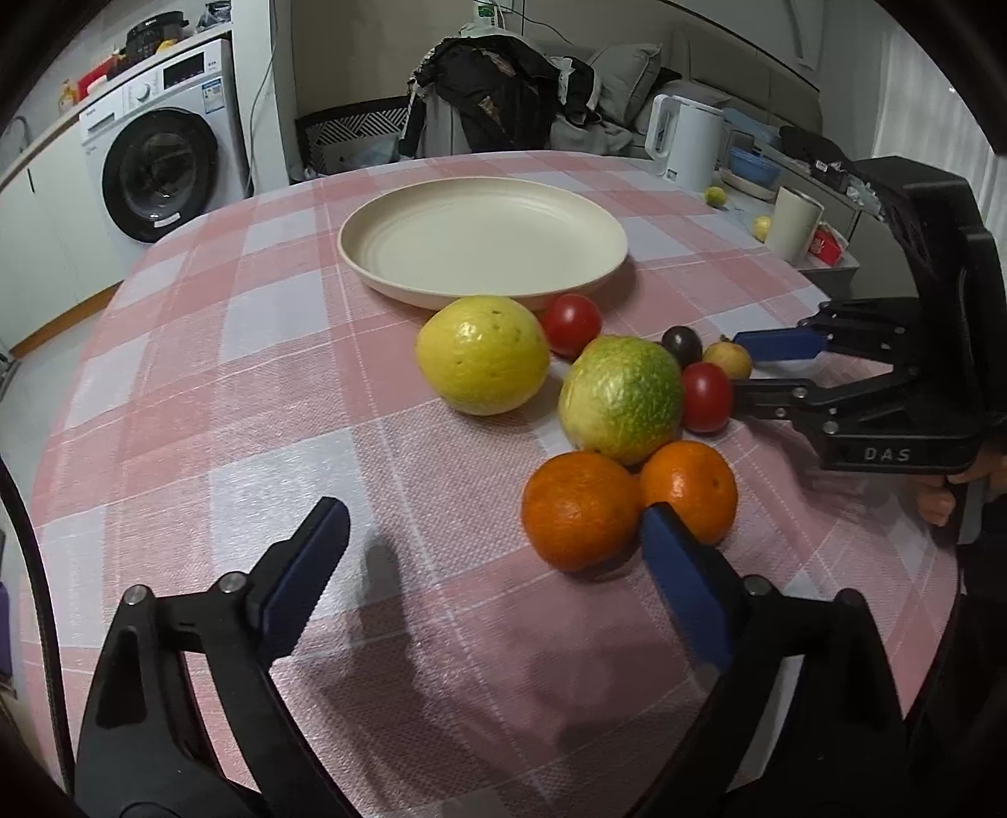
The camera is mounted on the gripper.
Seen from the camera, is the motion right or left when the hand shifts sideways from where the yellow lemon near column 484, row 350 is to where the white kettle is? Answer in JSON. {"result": "right"}
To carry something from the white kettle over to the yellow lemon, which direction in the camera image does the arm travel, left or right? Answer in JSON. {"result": "left"}
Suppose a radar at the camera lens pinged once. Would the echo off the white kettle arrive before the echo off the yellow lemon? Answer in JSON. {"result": "no"}
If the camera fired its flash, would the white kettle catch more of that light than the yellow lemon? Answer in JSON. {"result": "no"}
